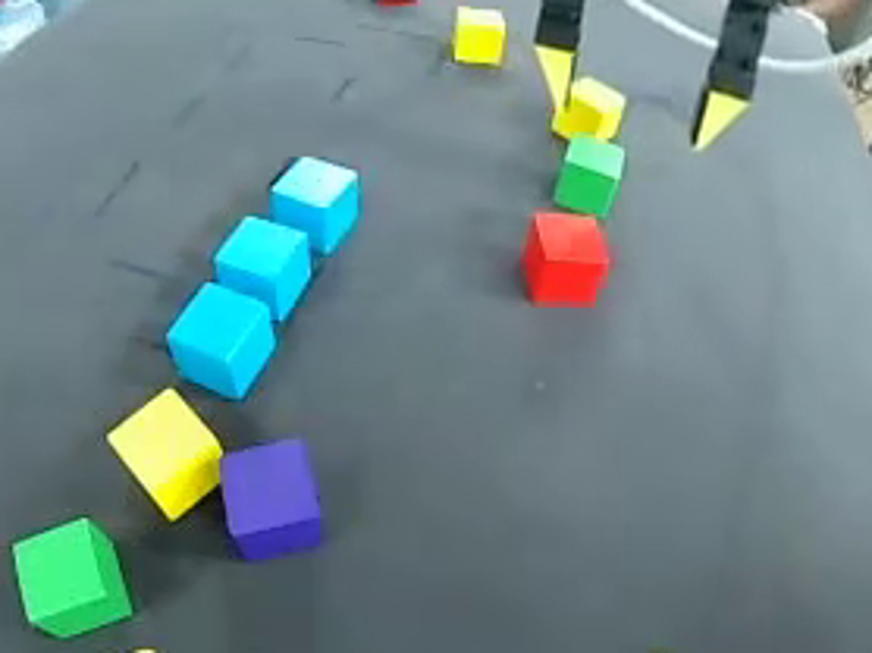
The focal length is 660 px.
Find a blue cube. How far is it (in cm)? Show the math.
Pixel: (221, 337)
Edge pixels: (199, 384), (244, 294)
Size in pixels = sqrt((244 - 199)**2 + (384 - 294)**2) = 101 px
True size ~ 4.0 cm
Distance = focal length * true size / size in pixels = 660 * 4.0 / 101 = 26.1 cm
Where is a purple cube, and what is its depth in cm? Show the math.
Pixel: (268, 478)
Edge pixels: (227, 509), (314, 491)
Size in pixels = sqrt((314 - 227)**2 + (509 - 491)**2) = 89 px
True size ~ 2.9 cm
Distance = focal length * true size / size in pixels = 660 * 2.9 / 89 = 21.5 cm
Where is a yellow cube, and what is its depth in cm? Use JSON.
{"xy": [170, 453], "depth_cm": 21.8}
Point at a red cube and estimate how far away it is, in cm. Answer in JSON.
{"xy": [569, 249], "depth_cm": 27.5}
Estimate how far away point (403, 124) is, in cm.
36.0
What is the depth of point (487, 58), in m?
0.40
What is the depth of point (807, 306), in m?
0.31
